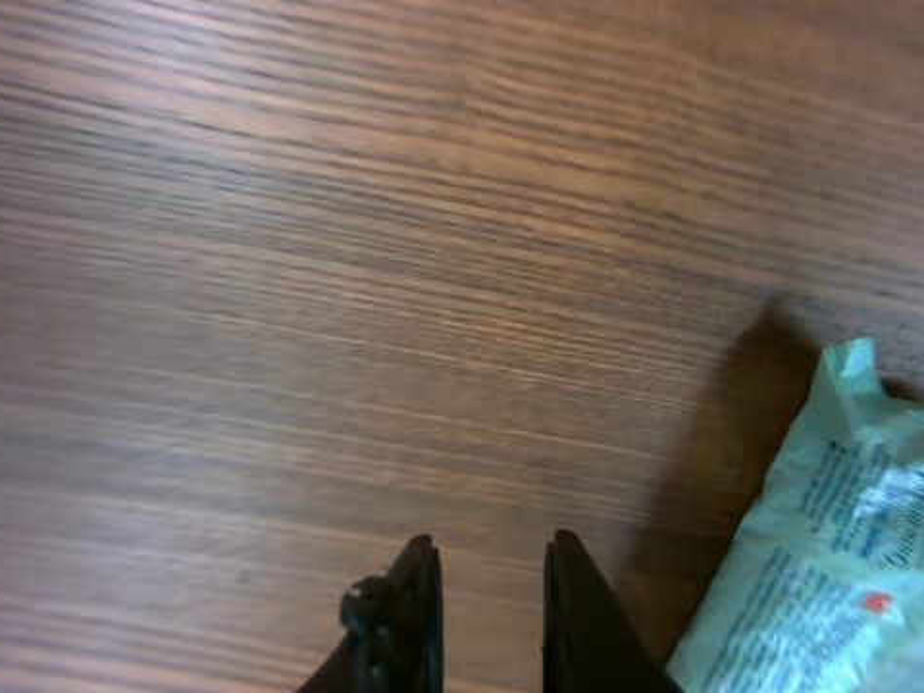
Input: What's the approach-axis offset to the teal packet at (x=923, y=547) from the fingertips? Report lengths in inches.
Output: 0.9
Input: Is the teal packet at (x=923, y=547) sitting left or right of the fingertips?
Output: right
